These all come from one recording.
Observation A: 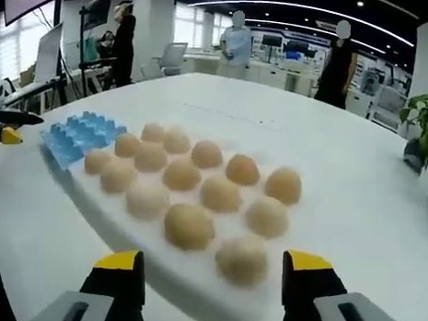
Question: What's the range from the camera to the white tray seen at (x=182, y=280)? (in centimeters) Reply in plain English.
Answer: The depth at the white tray seen at (x=182, y=280) is 13 centimeters.

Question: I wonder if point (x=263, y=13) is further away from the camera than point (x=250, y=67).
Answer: Yes

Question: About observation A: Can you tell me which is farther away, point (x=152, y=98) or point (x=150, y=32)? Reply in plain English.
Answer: Out of point (x=152, y=98) and point (x=150, y=32), the one further from the camera is point (x=150, y=32).

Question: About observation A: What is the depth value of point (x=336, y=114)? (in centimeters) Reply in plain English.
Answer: The distance from the camera to point (x=336, y=114) is 68 centimeters.

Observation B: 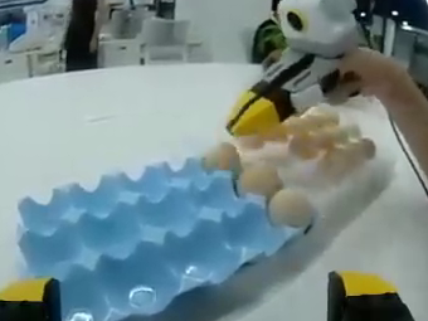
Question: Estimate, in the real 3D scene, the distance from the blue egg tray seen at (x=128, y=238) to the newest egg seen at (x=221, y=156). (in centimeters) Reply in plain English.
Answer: Between the blue egg tray seen at (x=128, y=238) and the newest egg seen at (x=221, y=156), the distance is 13 centimeters.

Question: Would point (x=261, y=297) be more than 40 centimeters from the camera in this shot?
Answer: No

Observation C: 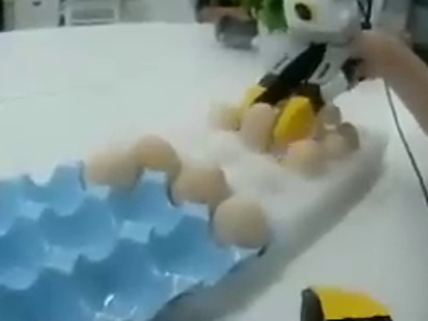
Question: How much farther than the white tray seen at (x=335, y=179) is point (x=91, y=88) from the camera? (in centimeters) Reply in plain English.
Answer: The camera's distance to point (x=91, y=88) is greater than its distance to the white tray seen at (x=335, y=179) by 19 centimeters.

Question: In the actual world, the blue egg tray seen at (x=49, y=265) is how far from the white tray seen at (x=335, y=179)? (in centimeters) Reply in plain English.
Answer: Straight-line distance, the blue egg tray seen at (x=49, y=265) to the white tray seen at (x=335, y=179): 26 centimeters.

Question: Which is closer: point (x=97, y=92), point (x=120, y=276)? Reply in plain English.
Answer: Looking at point (x=97, y=92) and point (x=120, y=276), what sits nearer the lens is point (x=120, y=276).

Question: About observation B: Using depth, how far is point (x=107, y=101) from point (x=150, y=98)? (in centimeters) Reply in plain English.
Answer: Going straight from point (x=107, y=101) to point (x=150, y=98) covers 10 centimeters.

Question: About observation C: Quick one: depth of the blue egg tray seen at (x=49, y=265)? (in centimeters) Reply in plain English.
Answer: The z-distance from the camera to the blue egg tray seen at (x=49, y=265) is 16 centimeters.

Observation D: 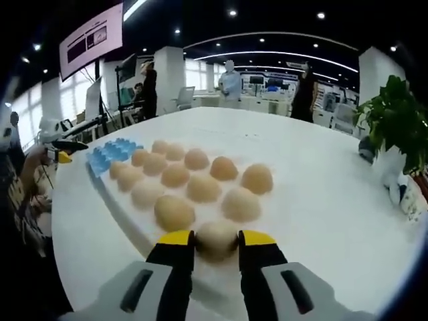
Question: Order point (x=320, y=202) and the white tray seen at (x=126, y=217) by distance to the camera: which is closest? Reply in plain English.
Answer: Checking point (x=320, y=202) against the white tray seen at (x=126, y=217), the one with less depth is the white tray seen at (x=126, y=217).

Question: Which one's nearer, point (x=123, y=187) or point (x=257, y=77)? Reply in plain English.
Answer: Of point (x=123, y=187) and point (x=257, y=77), nearest the camera position is point (x=123, y=187).

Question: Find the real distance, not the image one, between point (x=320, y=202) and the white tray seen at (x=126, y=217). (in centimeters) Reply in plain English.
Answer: The direct distance between point (x=320, y=202) and the white tray seen at (x=126, y=217) works out to 29 centimeters.

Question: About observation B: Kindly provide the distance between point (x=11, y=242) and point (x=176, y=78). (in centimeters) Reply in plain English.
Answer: The real-world distance between point (x=11, y=242) and point (x=176, y=78) is approximately 75 centimeters.

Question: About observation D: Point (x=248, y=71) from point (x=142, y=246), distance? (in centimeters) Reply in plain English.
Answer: Point (x=248, y=71) and point (x=142, y=246) are 617 centimeters apart.

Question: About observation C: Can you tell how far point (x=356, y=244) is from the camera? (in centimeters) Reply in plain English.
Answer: The z-distance from the camera to point (x=356, y=244) is 28 centimeters.

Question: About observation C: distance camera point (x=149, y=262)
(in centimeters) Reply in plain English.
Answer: The camera's distance to point (x=149, y=262) comes out to 19 centimeters.

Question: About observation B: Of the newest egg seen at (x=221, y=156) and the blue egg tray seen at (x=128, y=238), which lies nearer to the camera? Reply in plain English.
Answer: Of the newest egg seen at (x=221, y=156) and the blue egg tray seen at (x=128, y=238), the one in front from the camera's view is the blue egg tray.

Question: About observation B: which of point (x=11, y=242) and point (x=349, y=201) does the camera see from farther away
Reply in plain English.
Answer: When point (x=11, y=242) and point (x=349, y=201) are compared by camera distance, the farther is point (x=349, y=201).

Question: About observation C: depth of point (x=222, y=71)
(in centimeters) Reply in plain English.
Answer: Point (x=222, y=71) appears at a camera distance of 71 centimeters.

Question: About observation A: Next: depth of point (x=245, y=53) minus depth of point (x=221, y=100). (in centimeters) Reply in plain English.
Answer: Behind point (x=221, y=100), at a greater camera distance, sits point (x=245, y=53), by 179 centimeters.

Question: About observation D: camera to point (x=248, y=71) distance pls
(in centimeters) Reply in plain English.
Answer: From where the picture was taken, point (x=248, y=71) is about 471 centimeters away.

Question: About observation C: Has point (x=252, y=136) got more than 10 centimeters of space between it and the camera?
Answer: Yes

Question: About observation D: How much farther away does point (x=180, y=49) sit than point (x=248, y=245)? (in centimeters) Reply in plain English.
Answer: The difference in camera distance, point (x=180, y=49) minus point (x=248, y=245), is 330 centimeters.

